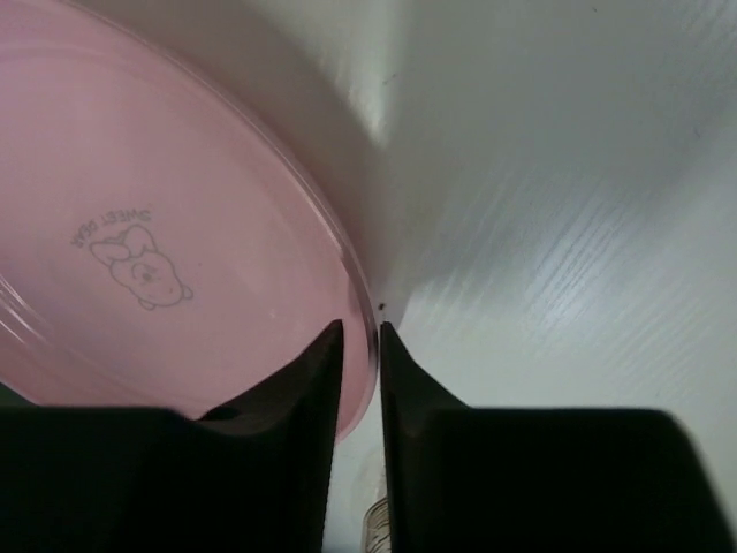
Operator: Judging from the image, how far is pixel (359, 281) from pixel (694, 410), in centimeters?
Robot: 12.8
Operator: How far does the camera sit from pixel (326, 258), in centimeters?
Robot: 14.8
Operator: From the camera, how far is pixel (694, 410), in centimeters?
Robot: 15.9
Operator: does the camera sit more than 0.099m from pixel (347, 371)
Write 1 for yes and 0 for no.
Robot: 1
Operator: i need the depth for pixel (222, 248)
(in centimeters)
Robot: 15.6
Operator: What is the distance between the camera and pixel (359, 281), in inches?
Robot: 6.0
